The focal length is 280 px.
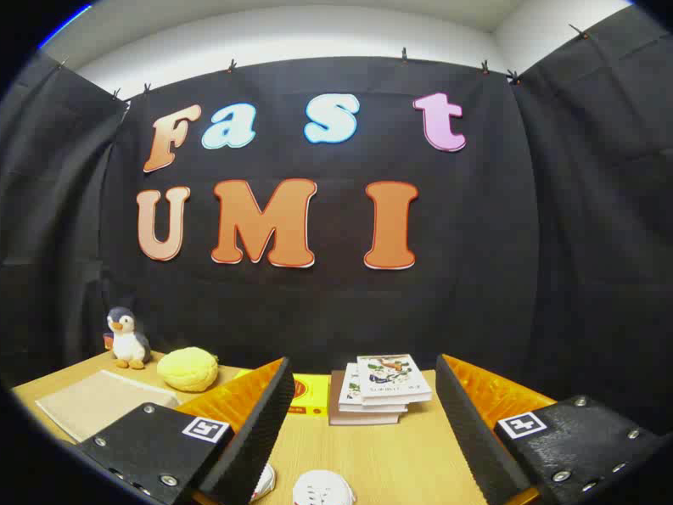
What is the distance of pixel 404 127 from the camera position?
2.866 ft

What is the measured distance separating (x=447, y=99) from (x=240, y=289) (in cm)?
111.7

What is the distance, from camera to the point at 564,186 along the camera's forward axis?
723mm

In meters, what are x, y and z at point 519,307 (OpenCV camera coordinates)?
(0.655, 0.235, 0.832)

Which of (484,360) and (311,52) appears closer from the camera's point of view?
(484,360)

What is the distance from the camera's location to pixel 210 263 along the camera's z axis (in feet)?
3.045

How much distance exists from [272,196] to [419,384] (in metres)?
0.776

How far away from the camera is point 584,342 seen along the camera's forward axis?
62.6 cm

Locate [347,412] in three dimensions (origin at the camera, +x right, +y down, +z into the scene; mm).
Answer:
(15, 407, 524)

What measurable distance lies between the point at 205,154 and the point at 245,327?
75.5cm

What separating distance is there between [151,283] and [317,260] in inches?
28.09

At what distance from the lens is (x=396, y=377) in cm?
60.4

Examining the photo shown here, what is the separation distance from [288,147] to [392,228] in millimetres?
485

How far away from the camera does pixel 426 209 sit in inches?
34.16

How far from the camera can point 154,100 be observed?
0.983 metres

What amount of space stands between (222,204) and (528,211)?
1102 millimetres

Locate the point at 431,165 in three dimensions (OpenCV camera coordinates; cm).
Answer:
(31.9, -33.9, 86.6)

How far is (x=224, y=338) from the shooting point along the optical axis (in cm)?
92.1

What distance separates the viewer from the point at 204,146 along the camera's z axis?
3.072 ft
